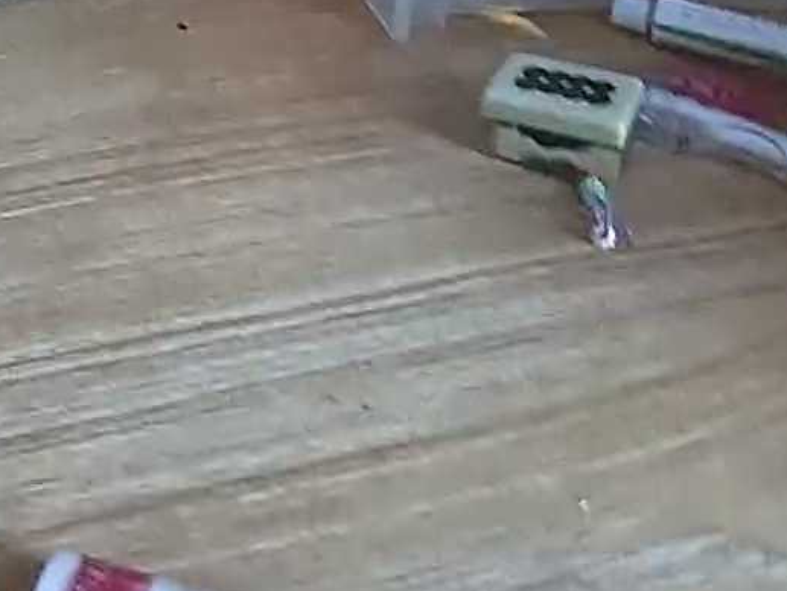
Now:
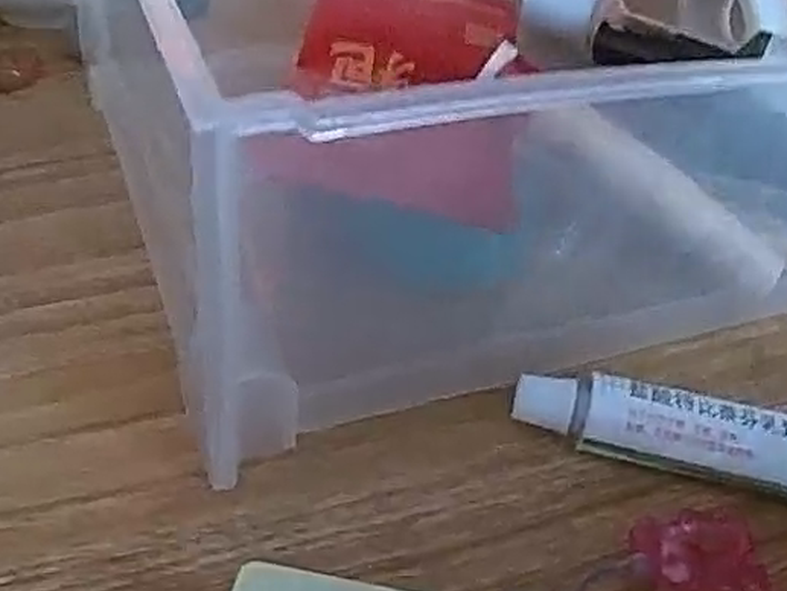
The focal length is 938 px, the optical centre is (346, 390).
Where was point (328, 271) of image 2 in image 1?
out of view
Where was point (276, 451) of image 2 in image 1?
[432, 25]
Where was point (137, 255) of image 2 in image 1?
out of view
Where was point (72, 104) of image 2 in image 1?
out of view
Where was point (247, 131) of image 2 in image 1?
out of view
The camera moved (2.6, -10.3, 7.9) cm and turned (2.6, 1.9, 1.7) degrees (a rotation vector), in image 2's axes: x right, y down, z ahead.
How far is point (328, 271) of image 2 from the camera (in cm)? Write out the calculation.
Same point in image 1: out of view, so can't triangulate
Depth by eye ≈ 14.3 cm
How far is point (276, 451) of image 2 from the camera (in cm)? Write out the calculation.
Same point in image 1: (432, 25)
Lens distortion: too large to triangulate
Depth by eye ≈ 17.6 cm
